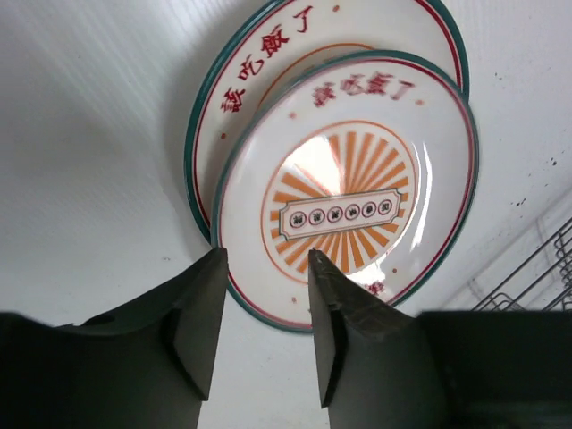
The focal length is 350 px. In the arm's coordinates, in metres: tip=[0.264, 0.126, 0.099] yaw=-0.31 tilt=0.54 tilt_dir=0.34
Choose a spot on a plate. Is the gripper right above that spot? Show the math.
Plate: at (356, 169)
Going straight down, the gripper lands at: (223, 194)
Gap right in the picture ≈ 0.089 m
Gap up in the picture ≈ -0.003 m
Picture right, in the arm's axes = (cos(yaw), sin(yaw)) = (cos(-0.31), sin(-0.31)) = (0.952, -0.305)
Picture up, in the arm's axes = (-sin(yaw), cos(yaw)) = (0.305, 0.952)
Move = gap right × picture right + gap up × picture up = 0.089 × (0.952, -0.305) + (-0.003) × (0.305, 0.952) = (0.084, -0.030) m
Goal = tip + move = (0.264, 0.126) + (0.084, -0.030) = (0.348, 0.096) m
Distance to move = √(0.084² + (-0.030)²) = 0.089 m
Lined up (within 0.02 m)? 0.089 ≥ 0.02, so no
